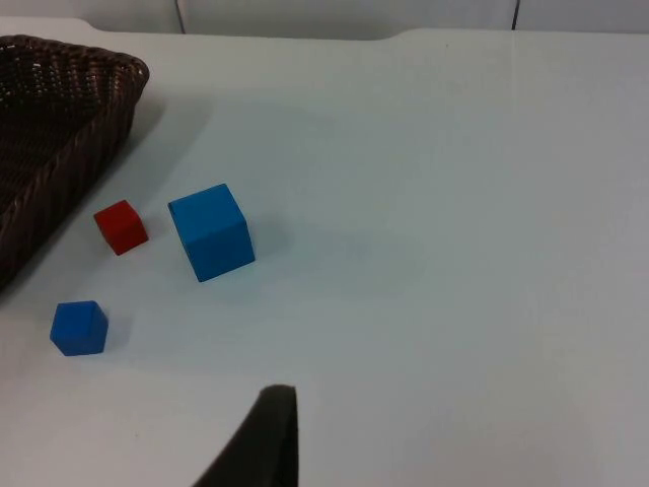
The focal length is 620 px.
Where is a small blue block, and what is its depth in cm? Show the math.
Position in the image: (79, 326)
Opposite edges: (51, 328), (107, 328)
Apparent span = 107 - 51 = 56 px
Actual span ~ 3.9 cm
Depth = focal length * actual span / apparent span = 620 * 3.9 / 56 = 43.2 cm
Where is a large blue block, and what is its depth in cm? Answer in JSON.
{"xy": [209, 230], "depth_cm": 46.6}
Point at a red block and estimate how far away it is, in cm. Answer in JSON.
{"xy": [120, 224], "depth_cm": 50.6}
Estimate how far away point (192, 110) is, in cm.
64.6
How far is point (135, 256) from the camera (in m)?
0.519
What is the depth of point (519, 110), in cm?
61.7
